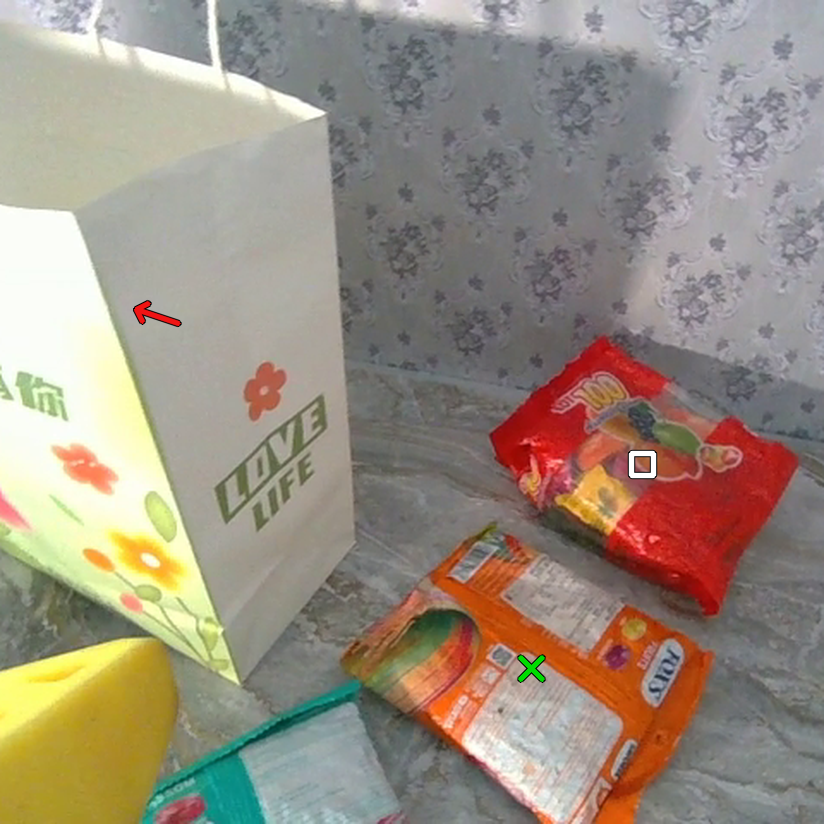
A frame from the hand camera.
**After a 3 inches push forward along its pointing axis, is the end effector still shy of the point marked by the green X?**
Yep

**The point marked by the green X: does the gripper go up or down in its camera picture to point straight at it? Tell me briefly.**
Head down to aim at the point marked by the green X.

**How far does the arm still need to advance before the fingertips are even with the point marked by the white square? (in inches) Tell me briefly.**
11.7 inches from the fingertips.

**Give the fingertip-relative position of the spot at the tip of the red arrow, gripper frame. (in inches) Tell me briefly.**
4.5 inches left, 0.5 inches up and 5.3 inches forward to get there.

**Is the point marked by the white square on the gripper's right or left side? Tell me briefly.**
Easy: right.

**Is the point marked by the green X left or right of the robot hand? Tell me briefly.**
Hmm, right.

